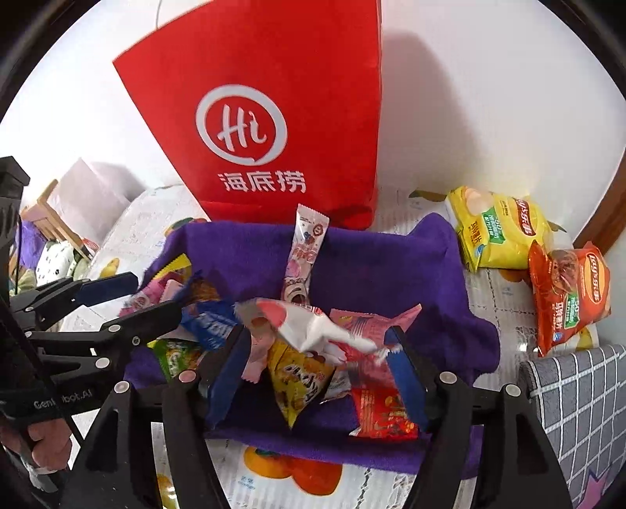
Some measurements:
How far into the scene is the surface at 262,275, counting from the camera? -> Around 0.256 m
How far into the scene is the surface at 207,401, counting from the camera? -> Around 0.066 m
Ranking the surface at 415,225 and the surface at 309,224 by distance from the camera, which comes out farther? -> The surface at 415,225
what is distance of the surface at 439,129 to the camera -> Around 0.241 m
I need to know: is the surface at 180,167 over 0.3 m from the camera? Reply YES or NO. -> NO
